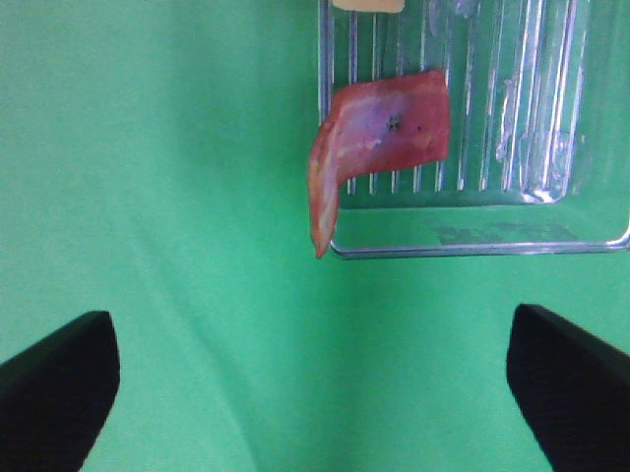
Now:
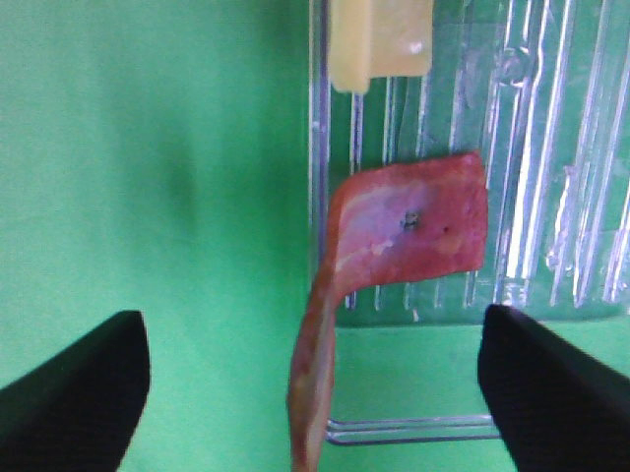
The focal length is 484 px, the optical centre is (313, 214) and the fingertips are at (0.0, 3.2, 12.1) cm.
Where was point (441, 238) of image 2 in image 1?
[416, 135]
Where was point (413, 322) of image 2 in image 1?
[398, 204]
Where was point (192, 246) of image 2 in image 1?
[236, 144]
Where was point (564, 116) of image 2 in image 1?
[503, 41]
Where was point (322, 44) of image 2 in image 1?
out of view
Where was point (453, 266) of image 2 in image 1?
[425, 156]
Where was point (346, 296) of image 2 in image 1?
[347, 180]
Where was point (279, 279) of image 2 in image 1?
[298, 171]
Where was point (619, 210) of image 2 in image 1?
[549, 115]
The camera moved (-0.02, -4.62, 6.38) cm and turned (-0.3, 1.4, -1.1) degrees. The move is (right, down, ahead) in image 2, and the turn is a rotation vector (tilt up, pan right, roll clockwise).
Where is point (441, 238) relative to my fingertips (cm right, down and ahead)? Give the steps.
Match in image 1: (416, 135)
Lens distortion: small
Corrected for the turn = (416, 135) rotated by (0.3, -1.4, 1.1) degrees = (405, 135)
Disparity in y = 135 - 238 = -103 px
Pixels from centre = 135 - 214 = -79 px
Depth = (focal length · move down - pixels from centre · move ahead) / disparity = (484 · (-4.62) - (-79) · 6.38) / (-103) = (-2236.08 - (-504.02)) / (-103) = -1732.06 / (-103) = 16.8 cm
Right of the camera = (x - centre x) · depth / focal length = (441 - 313) · 16.8 / 484 = 4.4 cm
Down from the camera = (y - centre y) · depth / focal length = (238 - 214) · 16.8 / 484 = 0.8 cm
Offset = (right, down, depth) - fingertips = (4.4, 0.8, 16.8) - (0.0, 3.2, 12.1) = (4.4, -2.4, 4.7) cm
Between the fingers? no
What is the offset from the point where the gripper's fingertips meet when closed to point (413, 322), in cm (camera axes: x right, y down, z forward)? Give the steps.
Match in image 1: (398, 204)
Lens distortion: small
Corrected for the turn = (398, 204) rotated by (0.3, -1.4, 1.1) degrees = (386, 203)
Disparity in y = 203 - 322 = -119 px
Pixels from centre = 203 - 214 = -11 px
Depth = (focal length · move down - pixels from centre · move ahead) / disparity = (484 · (-4.62) - (-11) · 6.38) / (-119) = (-2236.08 - (-70.18)) / (-119) = -2165.9 / (-119) = 18.2 cm
Right of the camera = (x - centre x) · depth / focal length = (413 - 313) · 18.2 / 484 = 3.8 cm
Down from the camera = (y - centre y) · depth / focal length = (322 - 214) · 18.2 / 484 = 4.1 cm
Offset = (right, down, depth) - fingertips = (3.8, 4.1, 18.2) - (0.0, 3.2, 12.1) = (3.8, 0.9, 6.1) cm
Between the fingers? no
